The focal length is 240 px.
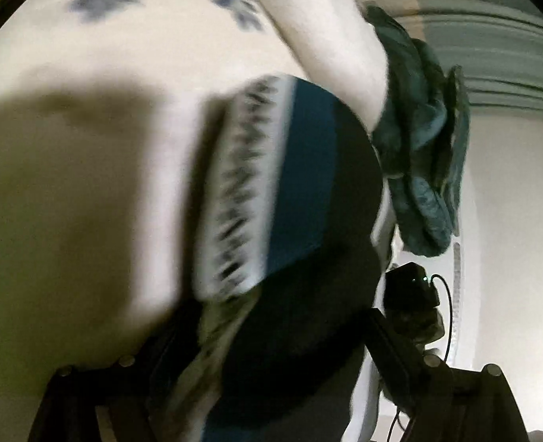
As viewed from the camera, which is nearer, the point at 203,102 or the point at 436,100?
the point at 203,102

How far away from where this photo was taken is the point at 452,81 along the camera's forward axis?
17.01 inches

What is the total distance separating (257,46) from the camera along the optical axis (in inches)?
5.99

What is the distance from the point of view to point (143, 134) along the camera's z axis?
0.088 metres

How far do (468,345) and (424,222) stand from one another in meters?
0.652

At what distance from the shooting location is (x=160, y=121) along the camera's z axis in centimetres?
9.5

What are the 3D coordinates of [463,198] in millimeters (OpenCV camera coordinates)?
(1013, -150, 984)

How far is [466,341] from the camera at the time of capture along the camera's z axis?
73.8 cm

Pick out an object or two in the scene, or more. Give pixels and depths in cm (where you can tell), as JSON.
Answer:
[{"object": "dark patterned garment", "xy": [296, 181]}, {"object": "teal cloth", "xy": [422, 141], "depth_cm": 45.8}]

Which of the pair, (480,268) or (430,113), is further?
(480,268)

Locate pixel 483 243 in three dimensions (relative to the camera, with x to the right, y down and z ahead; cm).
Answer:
(105.9, 7.9, 85.5)

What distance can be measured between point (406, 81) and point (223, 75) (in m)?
0.536

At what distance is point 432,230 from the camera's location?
2.580 feet

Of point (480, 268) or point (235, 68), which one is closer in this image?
point (235, 68)

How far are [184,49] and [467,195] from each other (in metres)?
1.400

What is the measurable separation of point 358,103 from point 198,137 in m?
0.215

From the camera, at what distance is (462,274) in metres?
0.866

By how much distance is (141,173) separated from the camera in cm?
8.9
